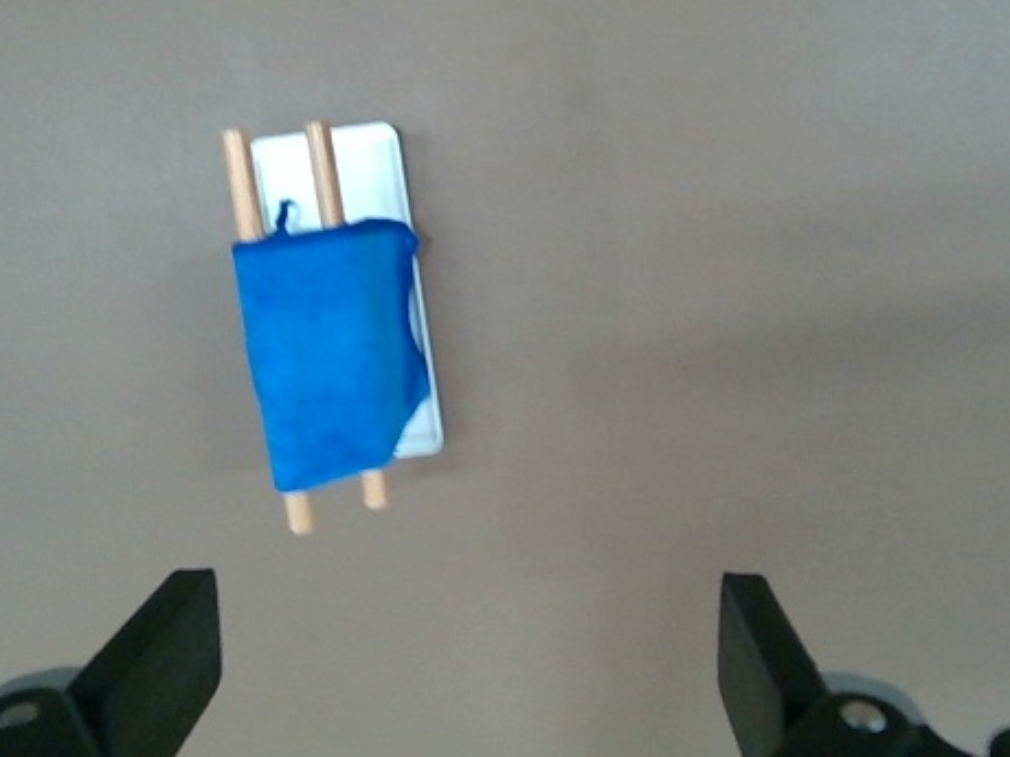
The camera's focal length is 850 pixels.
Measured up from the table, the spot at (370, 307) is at 9.9 centimeters.
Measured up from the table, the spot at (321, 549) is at 0.0 centimeters.
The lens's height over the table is 61.2 centimeters.
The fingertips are 45.9 centimeters off the table.
